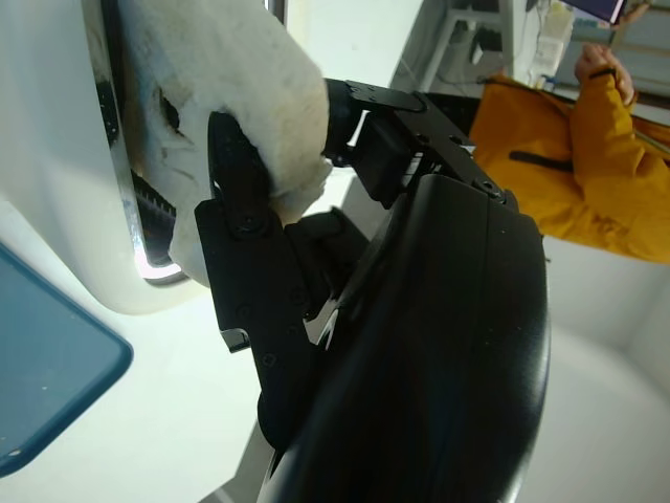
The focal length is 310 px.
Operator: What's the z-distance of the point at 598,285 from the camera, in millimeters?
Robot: approximately 3767 mm
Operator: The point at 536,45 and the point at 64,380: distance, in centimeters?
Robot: approximately 171.2 cm
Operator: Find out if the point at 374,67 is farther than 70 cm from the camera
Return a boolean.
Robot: false
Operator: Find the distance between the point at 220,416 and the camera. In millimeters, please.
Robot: approximately 574 mm
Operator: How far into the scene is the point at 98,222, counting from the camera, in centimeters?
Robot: approximately 12.7 cm
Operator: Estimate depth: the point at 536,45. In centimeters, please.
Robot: approximately 122.8 cm
